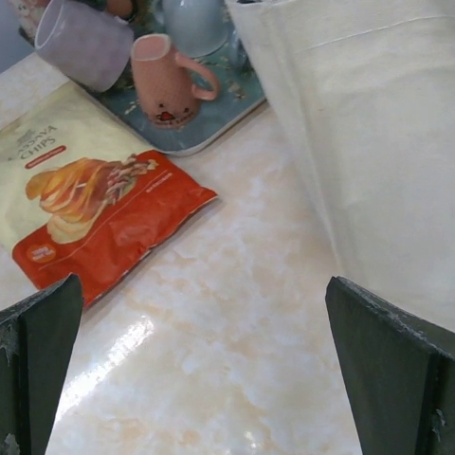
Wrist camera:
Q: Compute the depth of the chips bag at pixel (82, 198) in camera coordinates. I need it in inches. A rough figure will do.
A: 17 inches.
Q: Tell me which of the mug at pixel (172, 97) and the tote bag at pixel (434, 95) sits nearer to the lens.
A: The tote bag.
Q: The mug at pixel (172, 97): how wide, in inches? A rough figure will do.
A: 4 inches.
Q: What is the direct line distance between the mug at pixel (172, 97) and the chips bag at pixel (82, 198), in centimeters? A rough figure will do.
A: 15 centimeters.
